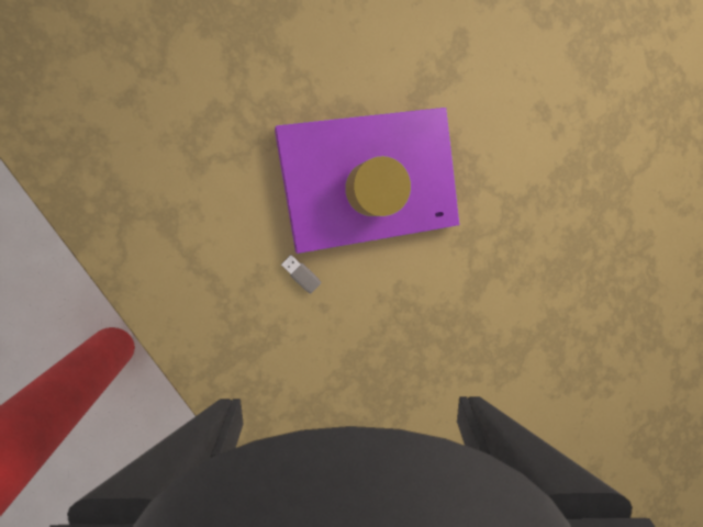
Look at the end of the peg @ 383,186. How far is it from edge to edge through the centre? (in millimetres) 47 mm
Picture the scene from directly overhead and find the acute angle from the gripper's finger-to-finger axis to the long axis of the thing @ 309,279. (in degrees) 45 deg
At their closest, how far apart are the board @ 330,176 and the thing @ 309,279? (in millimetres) 4 mm
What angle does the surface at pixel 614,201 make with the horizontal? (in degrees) 0 deg
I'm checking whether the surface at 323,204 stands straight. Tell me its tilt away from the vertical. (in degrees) 90 deg
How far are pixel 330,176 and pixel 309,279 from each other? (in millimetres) 91 mm
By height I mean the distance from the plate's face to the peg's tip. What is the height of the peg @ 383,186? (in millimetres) 32 mm
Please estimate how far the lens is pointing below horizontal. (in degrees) 75 deg
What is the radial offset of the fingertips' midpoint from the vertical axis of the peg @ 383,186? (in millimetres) 112 mm
